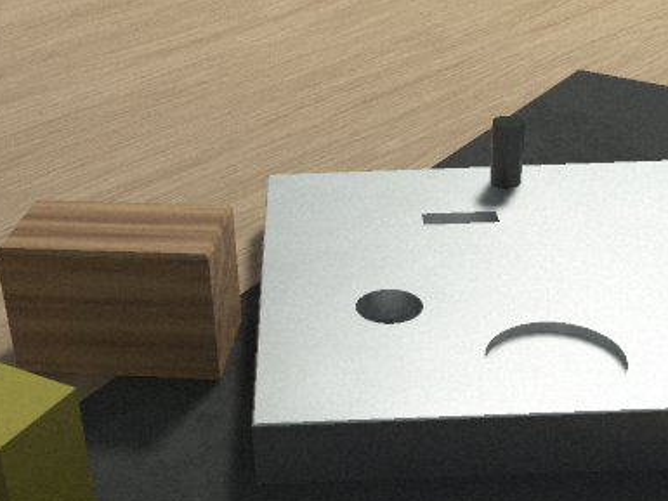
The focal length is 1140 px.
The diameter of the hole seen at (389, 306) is 2 cm.
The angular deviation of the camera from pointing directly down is 62 deg.
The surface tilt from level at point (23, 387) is 0 deg.
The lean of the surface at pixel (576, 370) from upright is 90 deg.
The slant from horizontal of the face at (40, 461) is 90 deg.
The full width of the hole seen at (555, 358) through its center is 4 cm.
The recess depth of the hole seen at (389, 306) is 1 cm.
